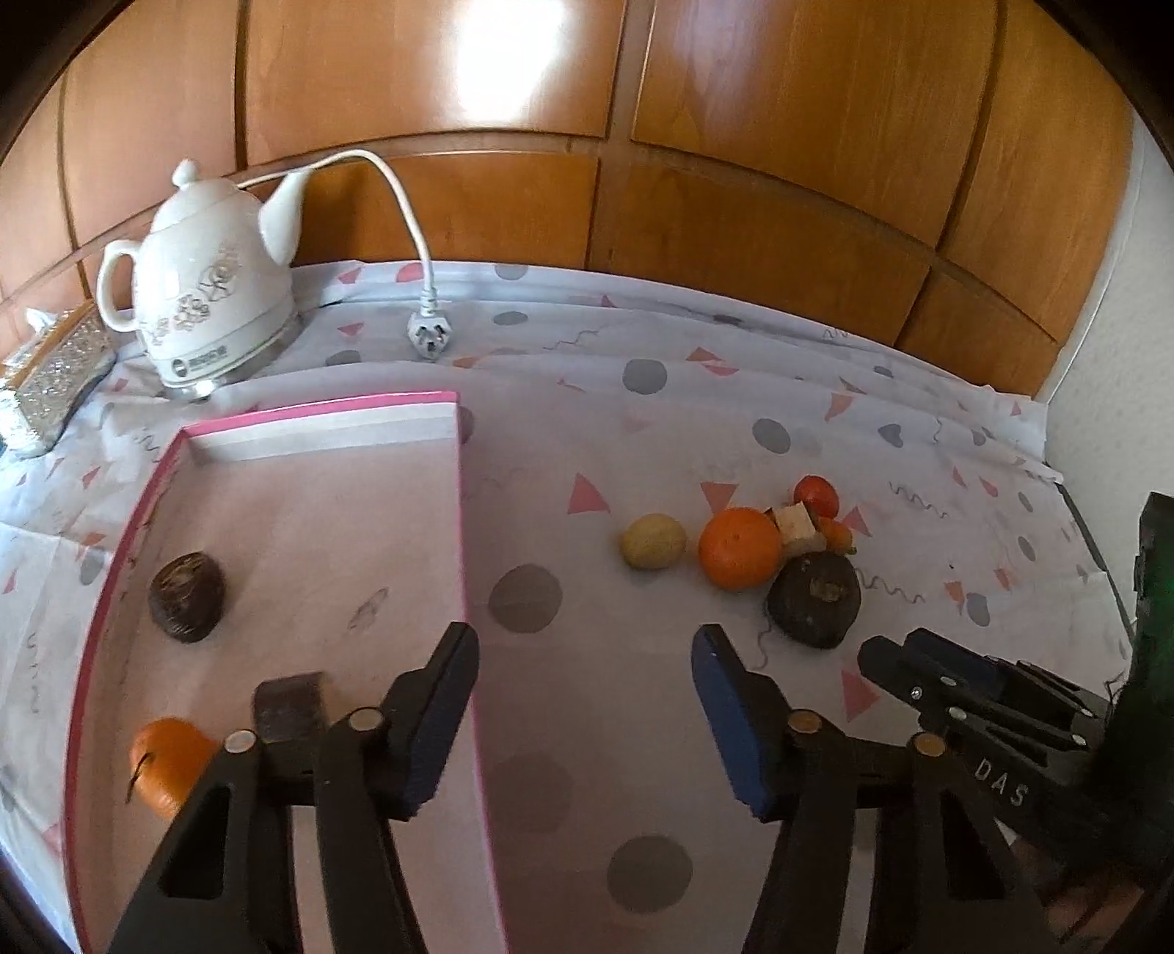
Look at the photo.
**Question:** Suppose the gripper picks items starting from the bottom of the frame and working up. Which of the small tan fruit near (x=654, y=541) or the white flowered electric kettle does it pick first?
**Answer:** The small tan fruit.

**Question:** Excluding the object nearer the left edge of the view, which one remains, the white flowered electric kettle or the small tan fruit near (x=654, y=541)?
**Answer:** The small tan fruit.

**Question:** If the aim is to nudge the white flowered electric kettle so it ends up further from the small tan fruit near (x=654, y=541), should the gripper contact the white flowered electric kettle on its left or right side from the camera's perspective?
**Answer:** Right.

